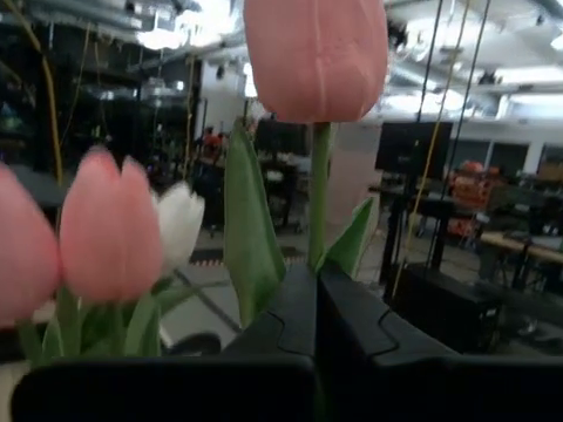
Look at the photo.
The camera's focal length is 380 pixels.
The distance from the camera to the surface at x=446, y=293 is 1.95 m.
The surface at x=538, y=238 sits 2.37 m from the camera.
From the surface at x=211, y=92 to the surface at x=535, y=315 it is 4.30 m.
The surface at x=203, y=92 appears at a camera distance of 5.03 m.
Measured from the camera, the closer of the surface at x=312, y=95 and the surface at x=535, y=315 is the surface at x=312, y=95.
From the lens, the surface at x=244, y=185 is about 0.11 m away.
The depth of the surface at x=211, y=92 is 5.03 m.
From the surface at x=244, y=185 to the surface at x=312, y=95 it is 0.03 m.
